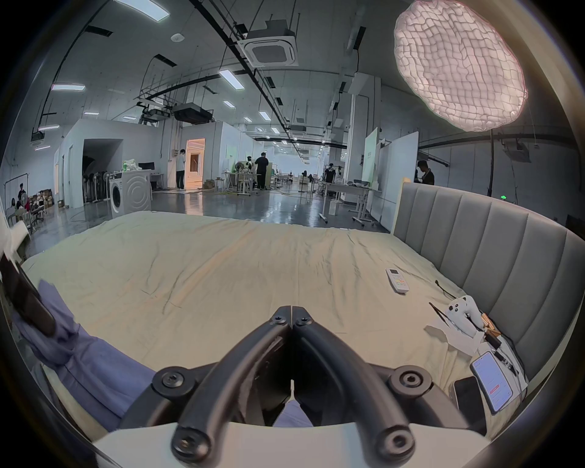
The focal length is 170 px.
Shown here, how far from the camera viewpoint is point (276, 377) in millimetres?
69

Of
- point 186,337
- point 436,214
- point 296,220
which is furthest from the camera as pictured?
point 296,220

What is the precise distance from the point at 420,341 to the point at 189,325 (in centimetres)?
49.0

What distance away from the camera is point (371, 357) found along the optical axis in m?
0.245

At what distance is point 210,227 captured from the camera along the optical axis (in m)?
0.837

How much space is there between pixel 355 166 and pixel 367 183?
7.659 feet

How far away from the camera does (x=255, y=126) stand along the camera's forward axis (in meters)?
6.651

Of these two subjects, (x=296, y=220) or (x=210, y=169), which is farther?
(x=210, y=169)

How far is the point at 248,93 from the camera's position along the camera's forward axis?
5.309 m

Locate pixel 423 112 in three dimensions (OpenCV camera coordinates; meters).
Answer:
(5.587, -5.187, 4.747)

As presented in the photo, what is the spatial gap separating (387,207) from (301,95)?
6.174 m

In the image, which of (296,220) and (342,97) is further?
(342,97)

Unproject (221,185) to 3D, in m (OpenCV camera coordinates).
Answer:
(-2.783, -1.921, 6.249)

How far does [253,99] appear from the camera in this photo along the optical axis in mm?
5650

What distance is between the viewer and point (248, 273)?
0.493 metres

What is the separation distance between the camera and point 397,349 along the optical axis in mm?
255

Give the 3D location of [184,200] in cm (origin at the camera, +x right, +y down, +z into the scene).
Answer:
(-310.3, -95.0, 427.2)

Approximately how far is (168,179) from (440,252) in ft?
27.103

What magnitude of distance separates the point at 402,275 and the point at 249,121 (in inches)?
325.70

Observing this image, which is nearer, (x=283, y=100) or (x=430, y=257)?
(x=430, y=257)

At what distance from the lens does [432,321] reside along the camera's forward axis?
0.312 meters

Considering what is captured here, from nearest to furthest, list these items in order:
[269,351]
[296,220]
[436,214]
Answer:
[269,351] → [436,214] → [296,220]

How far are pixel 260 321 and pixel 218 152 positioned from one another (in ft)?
24.320
